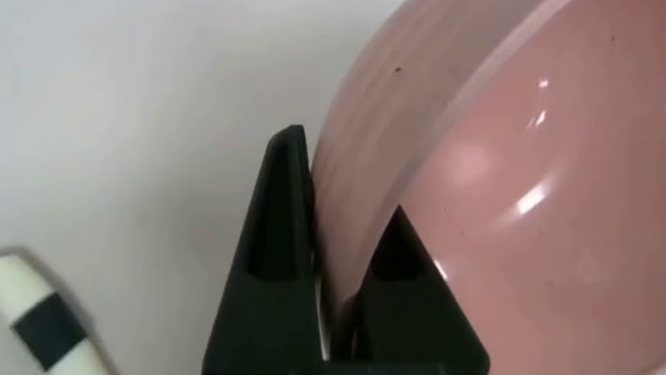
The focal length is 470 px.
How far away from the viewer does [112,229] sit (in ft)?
0.681

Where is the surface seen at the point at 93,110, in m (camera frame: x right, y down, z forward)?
(-0.120, -0.039, 0.218)

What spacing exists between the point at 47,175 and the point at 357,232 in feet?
0.616

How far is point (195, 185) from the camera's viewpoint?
228mm

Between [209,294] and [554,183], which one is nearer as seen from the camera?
[554,183]

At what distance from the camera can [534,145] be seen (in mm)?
157

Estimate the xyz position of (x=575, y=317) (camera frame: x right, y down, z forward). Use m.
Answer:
(0.076, 0.041, 0.156)

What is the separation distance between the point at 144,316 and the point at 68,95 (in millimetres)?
114

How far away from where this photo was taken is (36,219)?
0.196 m

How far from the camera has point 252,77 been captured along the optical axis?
255 mm

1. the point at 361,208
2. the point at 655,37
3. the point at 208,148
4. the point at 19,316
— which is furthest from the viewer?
the point at 208,148

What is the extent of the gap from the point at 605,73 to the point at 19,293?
0.746 ft

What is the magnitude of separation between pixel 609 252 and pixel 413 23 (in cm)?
11.4

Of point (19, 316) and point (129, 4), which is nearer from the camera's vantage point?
point (19, 316)

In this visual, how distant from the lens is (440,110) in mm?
67

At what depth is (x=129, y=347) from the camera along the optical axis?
0.650 feet

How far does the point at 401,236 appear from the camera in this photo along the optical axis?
0.286 ft
